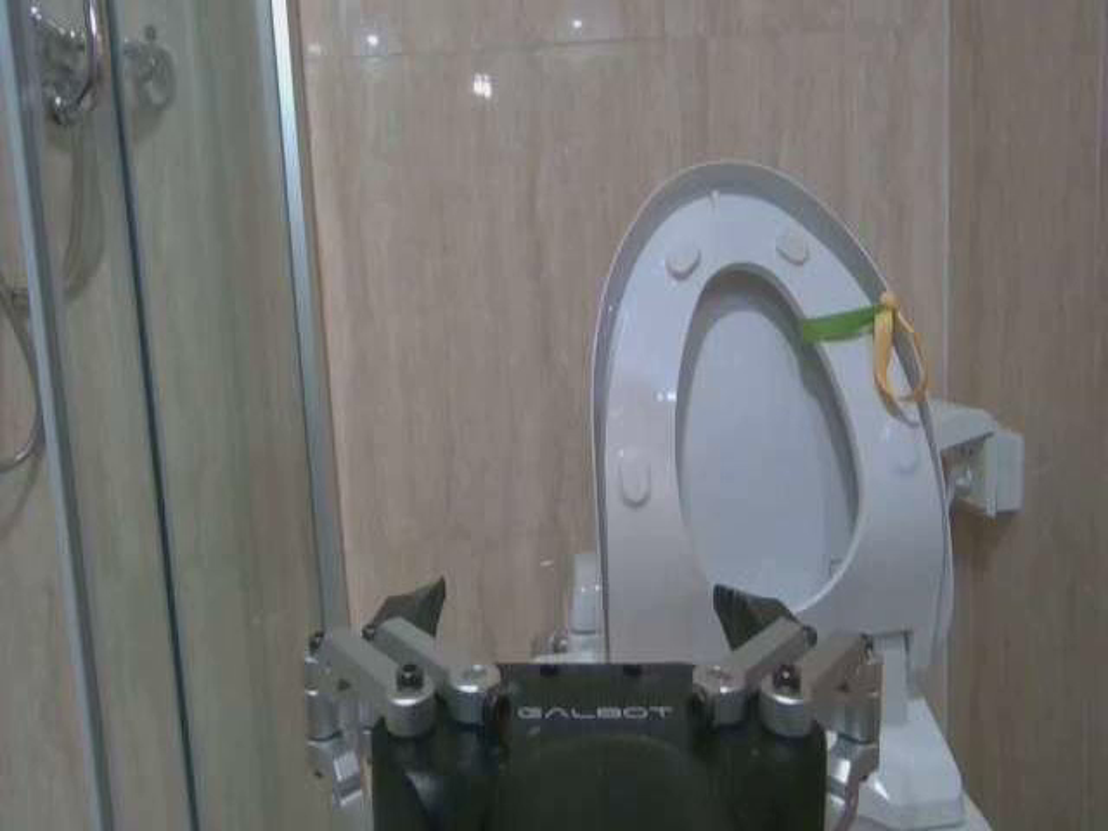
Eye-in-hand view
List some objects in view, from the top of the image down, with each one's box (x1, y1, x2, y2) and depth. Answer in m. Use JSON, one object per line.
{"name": "white toilet", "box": [570, 163, 989, 829], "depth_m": 0.672}
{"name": "green and yellow strap", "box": [800, 291, 930, 403], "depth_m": 0.615}

